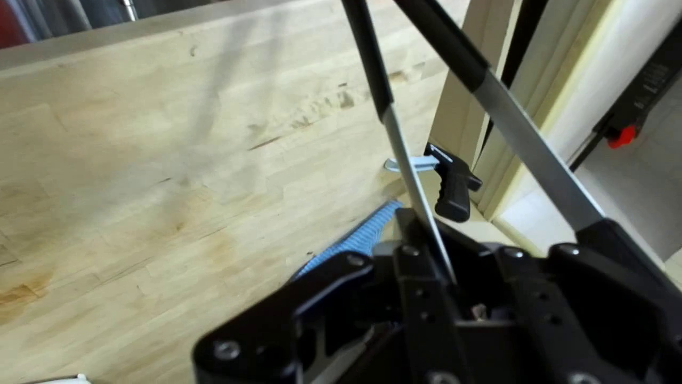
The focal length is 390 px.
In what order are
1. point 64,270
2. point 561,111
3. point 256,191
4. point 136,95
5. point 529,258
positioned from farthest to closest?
point 561,111
point 256,191
point 64,270
point 136,95
point 529,258

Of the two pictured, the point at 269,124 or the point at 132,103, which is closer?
the point at 132,103

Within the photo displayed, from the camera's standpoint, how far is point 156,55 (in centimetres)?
25.2

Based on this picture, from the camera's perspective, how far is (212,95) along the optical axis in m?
0.297

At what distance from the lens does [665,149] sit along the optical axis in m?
1.266

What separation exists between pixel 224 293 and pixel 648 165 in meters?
1.474

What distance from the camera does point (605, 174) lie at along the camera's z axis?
1406 millimetres

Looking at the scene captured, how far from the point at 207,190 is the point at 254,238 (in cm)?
10.9

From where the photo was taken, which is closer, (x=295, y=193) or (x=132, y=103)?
(x=132, y=103)

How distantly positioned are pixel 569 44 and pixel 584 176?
793 mm

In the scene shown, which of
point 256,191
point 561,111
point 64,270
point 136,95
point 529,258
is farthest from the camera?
point 561,111

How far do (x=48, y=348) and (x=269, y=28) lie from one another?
13.94 inches

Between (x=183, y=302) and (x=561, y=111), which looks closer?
(x=183, y=302)

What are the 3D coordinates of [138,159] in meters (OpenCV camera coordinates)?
(-0.154, -0.025, 0.293)

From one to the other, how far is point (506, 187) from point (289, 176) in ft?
2.451

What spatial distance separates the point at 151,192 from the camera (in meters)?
0.321

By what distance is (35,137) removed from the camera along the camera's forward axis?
0.239 metres

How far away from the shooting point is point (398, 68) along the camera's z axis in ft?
1.370

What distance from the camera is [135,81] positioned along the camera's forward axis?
25.4cm

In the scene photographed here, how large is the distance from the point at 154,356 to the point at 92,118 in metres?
0.352

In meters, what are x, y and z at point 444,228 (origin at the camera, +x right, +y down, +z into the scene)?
(0.038, 0.013, 0.149)

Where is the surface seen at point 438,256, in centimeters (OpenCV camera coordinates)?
(3.2, 2.2, 13.4)

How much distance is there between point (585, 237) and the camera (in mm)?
135
